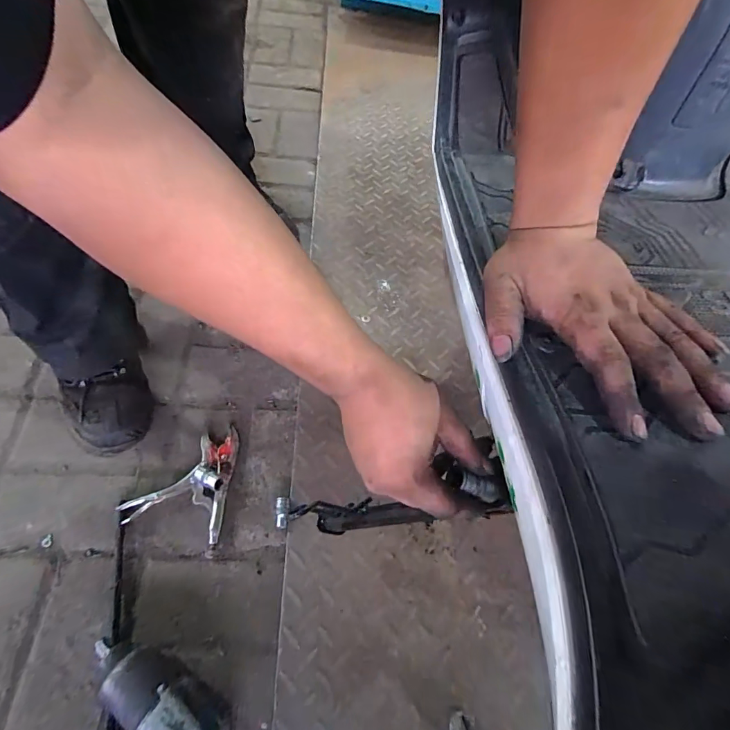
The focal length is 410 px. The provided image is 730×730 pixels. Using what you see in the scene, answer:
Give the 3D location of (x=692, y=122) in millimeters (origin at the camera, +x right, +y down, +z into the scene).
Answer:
(293, -217, 367)

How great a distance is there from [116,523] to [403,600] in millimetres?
401

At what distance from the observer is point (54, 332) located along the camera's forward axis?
1.688 ft

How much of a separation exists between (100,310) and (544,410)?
21.52 inches

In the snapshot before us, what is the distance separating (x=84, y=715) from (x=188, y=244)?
0.563 meters

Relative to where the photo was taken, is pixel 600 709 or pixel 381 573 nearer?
pixel 600 709

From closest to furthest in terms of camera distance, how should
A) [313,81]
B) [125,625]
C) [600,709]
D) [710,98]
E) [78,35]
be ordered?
[600,709] → [78,35] → [710,98] → [125,625] → [313,81]

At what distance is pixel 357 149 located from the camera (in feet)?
3.284

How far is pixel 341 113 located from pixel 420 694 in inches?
48.95

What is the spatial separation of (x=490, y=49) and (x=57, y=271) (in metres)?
0.555

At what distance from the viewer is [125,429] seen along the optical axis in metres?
0.565

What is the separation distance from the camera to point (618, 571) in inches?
7.03

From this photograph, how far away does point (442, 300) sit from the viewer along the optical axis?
806mm

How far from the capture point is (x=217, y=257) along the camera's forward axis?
0.236m

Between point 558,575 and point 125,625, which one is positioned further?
point 125,625

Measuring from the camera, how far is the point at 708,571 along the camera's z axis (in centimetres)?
17.6

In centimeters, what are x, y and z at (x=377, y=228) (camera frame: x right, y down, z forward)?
(2.7, -28.9, 86.9)

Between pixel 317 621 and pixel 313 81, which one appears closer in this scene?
pixel 317 621

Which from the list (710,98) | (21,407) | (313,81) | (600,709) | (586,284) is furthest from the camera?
(313,81)

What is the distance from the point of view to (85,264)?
1.697ft

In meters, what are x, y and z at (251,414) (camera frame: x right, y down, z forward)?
(-0.177, 0.077, 0.641)

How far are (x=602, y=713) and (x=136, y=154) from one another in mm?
311

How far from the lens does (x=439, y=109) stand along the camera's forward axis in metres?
0.449
